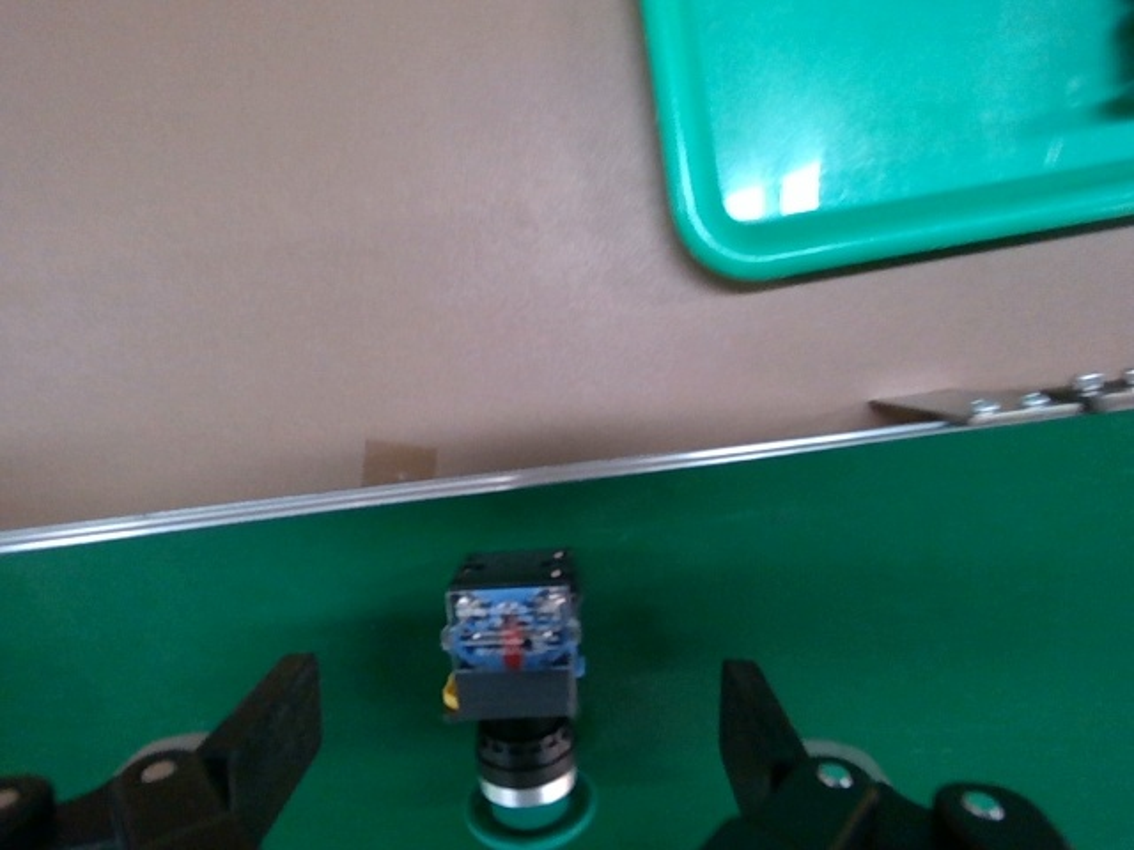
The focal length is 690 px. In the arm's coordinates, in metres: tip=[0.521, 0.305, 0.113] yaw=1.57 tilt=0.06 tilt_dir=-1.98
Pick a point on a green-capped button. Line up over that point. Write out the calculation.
Green-capped button: at (514, 682)
Where the gripper would land: (528, 669)
Gap right in the picture ≈ -0.003 m
Gap up in the picture ≈ -0.003 m
Picture right, in the arm's axes = (cos(yaw), sin(yaw)) = (cos(1.57), sin(1.57)) = (0.001, 1.000)
Picture up, in the arm's axes = (-sin(yaw), cos(yaw)) = (-1.000, 0.001)
Move = gap right × picture right + gap up × picture up = -0.003 × (0.001, 1.000) + (-0.003) × (-1.000, 0.001) = (0.003, -0.003) m
New position = tip + move = (0.521, 0.305) + (0.003, -0.003) = (0.524, 0.302) m
Length of the move = √(0.003² + (-0.003)²) = 0.004 m
Lined up before moving (within 0.02 m)? 0.004 < 0.02, so yes
